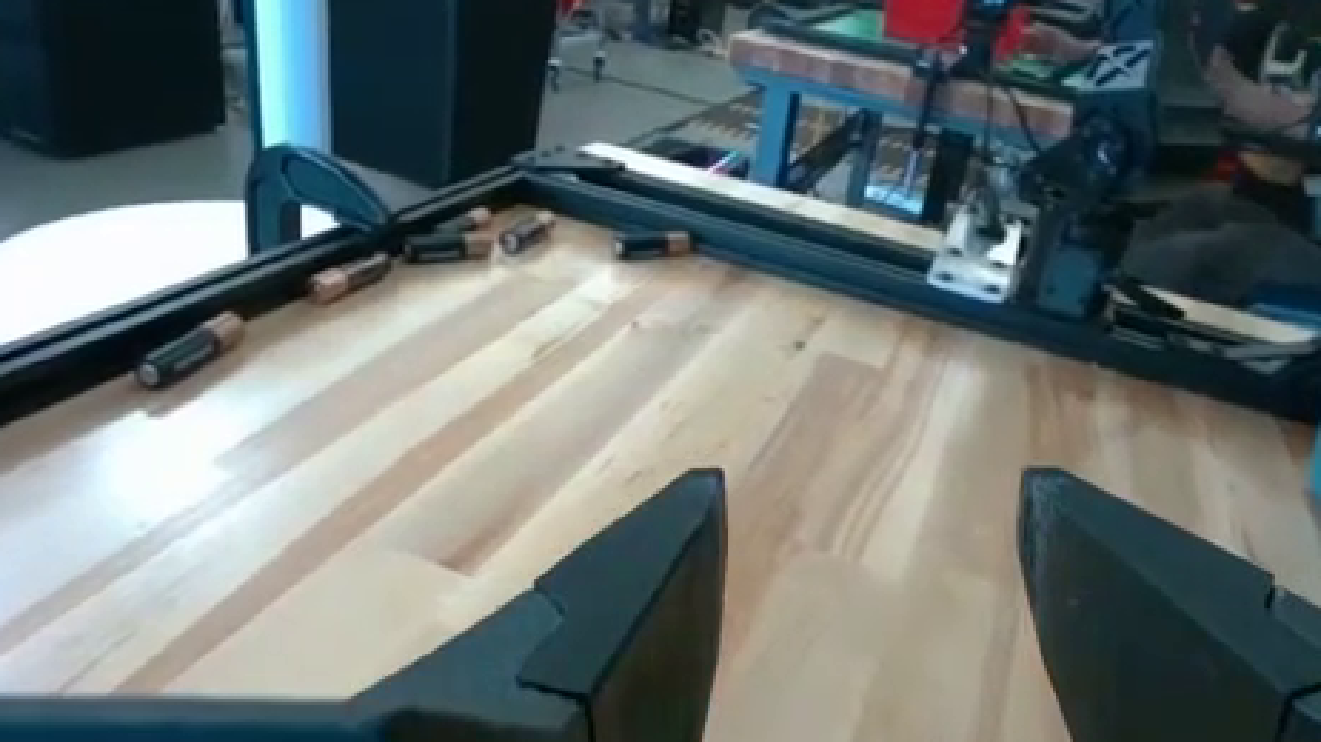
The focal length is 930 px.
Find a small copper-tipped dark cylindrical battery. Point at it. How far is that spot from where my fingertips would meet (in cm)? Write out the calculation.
Where the fingertips would meet: pixel (888, 514), depth ≈ 11.0 cm
Small copper-tipped dark cylindrical battery: pixel (215, 335), depth ≈ 38.7 cm
Ahead = object depth - fingertip depth = 38.7 - 11.0 = 27.7 cm
Right of the fingertips ≈ -25.7 cm
Down from the fingertips ≈ -2.7 cm
Distance = √(ahead² + right² + down²) = √(27.7² + (-25.7)² + (-2.7)²) = 37.9 cm
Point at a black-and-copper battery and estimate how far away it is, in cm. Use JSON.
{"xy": [335, 283], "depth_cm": 45.2}
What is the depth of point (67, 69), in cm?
270.5
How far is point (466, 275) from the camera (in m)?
0.51
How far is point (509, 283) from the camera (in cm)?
51.0
